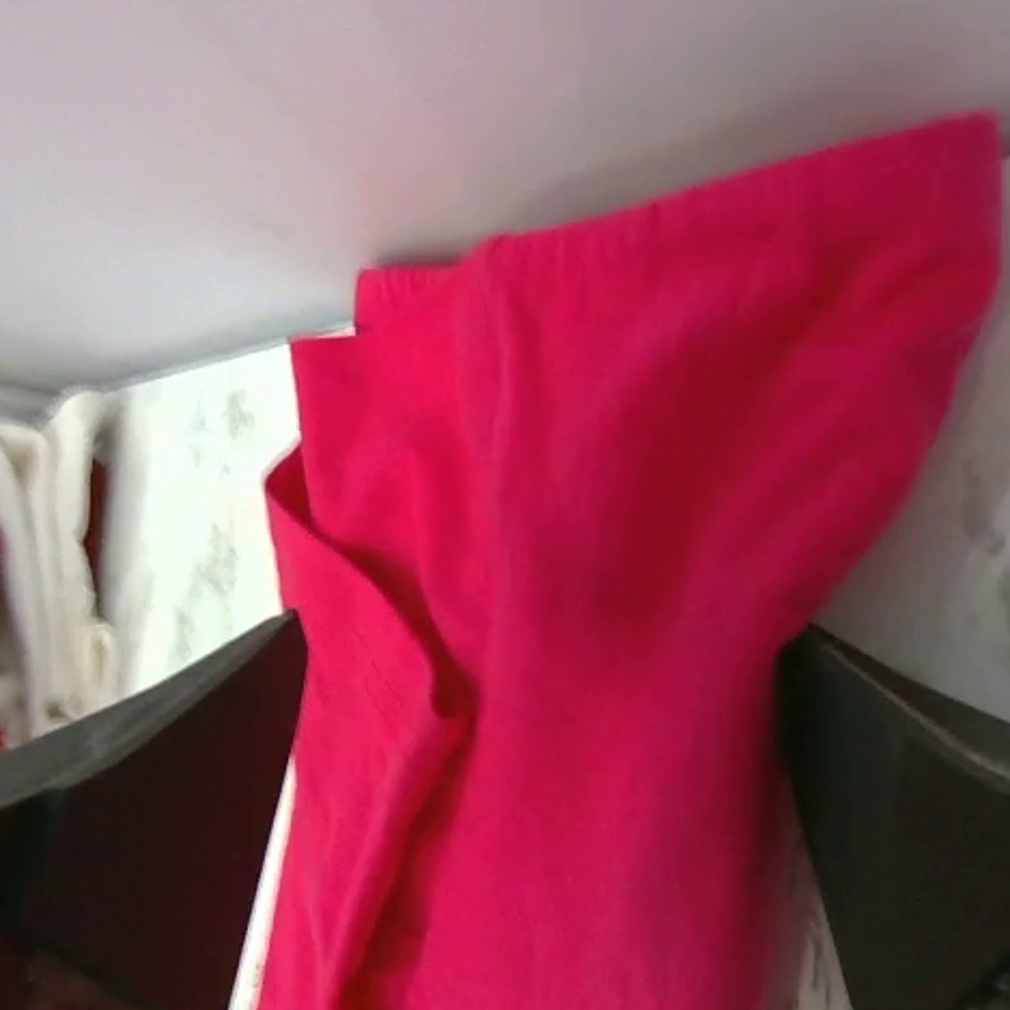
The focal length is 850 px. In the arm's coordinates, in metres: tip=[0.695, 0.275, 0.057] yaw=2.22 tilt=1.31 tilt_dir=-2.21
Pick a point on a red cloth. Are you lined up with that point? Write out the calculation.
Red cloth: at (604, 451)
Going straight down, the gripper lands at: (593, 646)
Gap right in the picture ≈ 0.009 m
Gap up in the picture ≈ 0.036 m
Picture right, in the arm's axes = (cos(yaw), sin(yaw)) = (cos(2.22), sin(2.22)) = (-0.605, 0.797)
Picture up, in the arm's axes = (-sin(yaw), cos(yaw)) = (-0.797, -0.605)
Move = gap right × picture right + gap up × picture up = 0.009 × (-0.605, 0.797) + 0.036 × (-0.797, -0.605) = (-0.034, -0.015) m
New position = tip + move = (0.695, 0.275) + (-0.034, -0.015) = (0.661, 0.260) m
Length of the move = √((-0.034)² + (-0.015)²) = 0.037 m
Lined up (within 0.02 m)? 0.037 ≥ 0.02, so no
